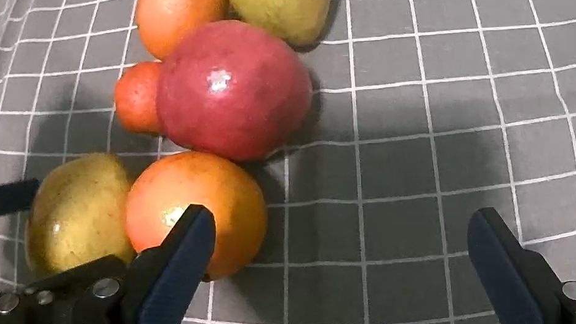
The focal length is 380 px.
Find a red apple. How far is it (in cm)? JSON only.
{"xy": [236, 91], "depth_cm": 15.1}
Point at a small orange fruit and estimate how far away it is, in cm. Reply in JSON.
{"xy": [136, 85], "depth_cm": 18.5}
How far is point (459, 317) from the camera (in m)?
0.158
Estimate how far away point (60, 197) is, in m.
0.140
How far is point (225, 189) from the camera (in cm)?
14.6
